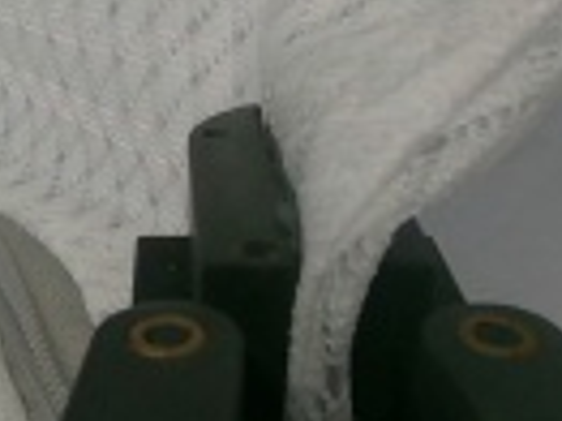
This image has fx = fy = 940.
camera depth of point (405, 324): 0.083 m
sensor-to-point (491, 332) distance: 0.074 m
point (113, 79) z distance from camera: 0.163 m
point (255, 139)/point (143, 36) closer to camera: point (255, 139)
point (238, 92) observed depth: 0.149 m
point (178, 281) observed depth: 0.089 m
